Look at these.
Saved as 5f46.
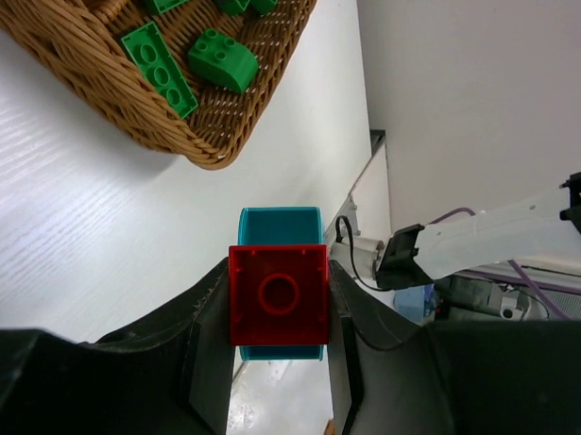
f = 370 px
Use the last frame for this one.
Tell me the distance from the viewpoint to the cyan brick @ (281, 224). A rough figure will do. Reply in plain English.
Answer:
Close to 145 millimeters.
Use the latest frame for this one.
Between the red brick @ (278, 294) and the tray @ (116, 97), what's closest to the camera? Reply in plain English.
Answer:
The red brick, by the look of it.
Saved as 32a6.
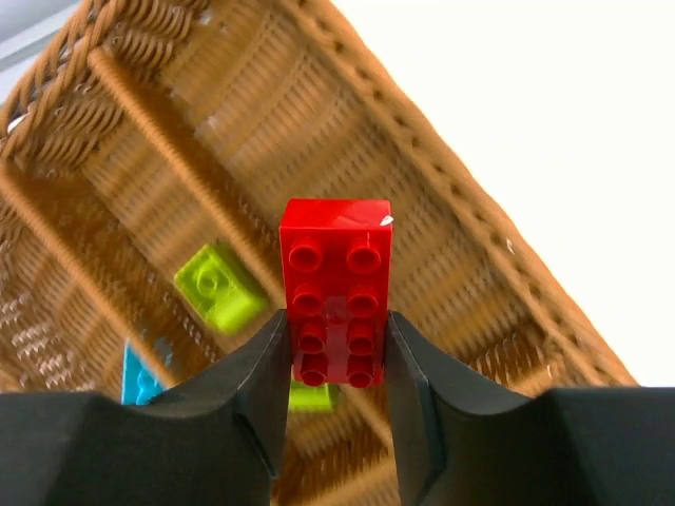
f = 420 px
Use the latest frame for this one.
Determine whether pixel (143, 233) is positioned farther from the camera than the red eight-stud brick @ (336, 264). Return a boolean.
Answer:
true
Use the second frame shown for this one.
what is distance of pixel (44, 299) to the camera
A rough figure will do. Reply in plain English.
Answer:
That's 296 millimeters.
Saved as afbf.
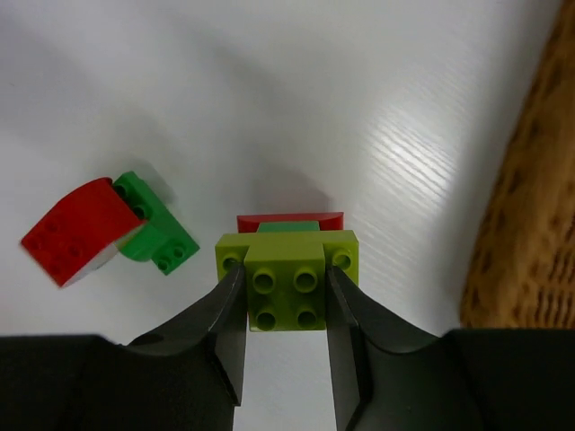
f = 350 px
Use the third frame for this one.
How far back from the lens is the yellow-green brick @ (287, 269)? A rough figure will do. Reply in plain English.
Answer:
Around 138 millimeters.
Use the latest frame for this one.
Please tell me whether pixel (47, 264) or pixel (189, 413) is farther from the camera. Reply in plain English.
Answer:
I'd go with pixel (47, 264).
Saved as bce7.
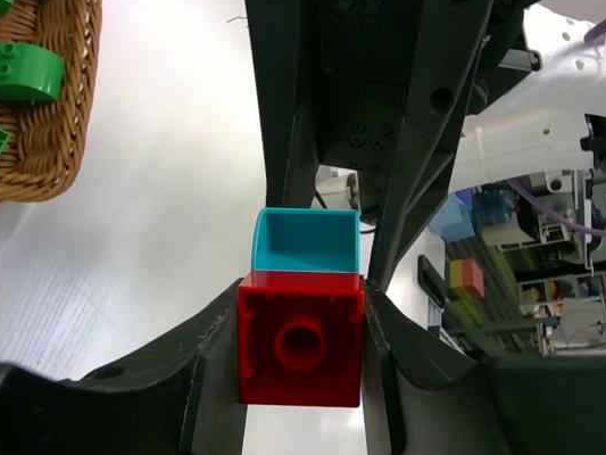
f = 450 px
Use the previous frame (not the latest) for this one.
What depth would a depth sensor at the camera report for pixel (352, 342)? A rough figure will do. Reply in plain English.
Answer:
80 millimeters or so.
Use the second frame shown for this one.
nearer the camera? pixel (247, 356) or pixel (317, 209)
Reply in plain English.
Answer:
It's pixel (247, 356).
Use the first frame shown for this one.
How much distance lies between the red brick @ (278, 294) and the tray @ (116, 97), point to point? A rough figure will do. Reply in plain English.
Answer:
About 171 millimeters apart.
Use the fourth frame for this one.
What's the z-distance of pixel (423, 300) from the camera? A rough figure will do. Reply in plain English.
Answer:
Its depth is about 950 millimeters.
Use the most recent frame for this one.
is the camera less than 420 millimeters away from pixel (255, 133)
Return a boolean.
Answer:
false
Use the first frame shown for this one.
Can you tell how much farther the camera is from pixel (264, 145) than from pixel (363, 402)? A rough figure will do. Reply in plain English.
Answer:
It's 357 millimeters farther away.
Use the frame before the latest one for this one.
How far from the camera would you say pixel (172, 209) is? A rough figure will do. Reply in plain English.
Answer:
It's 245 millimeters away.
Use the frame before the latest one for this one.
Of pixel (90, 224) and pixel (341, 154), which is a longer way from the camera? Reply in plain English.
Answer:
Pixel (341, 154) is further.
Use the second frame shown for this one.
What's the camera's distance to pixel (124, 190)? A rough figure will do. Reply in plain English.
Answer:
Roughly 270 millimeters from the viewpoint.
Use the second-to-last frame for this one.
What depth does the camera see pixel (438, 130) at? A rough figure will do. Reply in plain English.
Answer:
208 millimeters, roughly.
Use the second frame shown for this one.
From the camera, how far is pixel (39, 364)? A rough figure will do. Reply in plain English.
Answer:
Estimated at 271 millimeters.
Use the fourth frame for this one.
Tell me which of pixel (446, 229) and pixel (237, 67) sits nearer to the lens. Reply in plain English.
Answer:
Going with pixel (237, 67).
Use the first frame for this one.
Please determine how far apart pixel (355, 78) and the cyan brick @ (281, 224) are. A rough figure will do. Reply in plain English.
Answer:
Estimated: 552 millimeters.
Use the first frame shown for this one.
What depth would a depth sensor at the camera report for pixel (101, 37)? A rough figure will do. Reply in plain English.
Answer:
The depth is 181 millimeters.
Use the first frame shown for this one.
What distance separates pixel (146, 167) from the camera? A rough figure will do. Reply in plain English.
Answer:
287 millimeters from the camera.
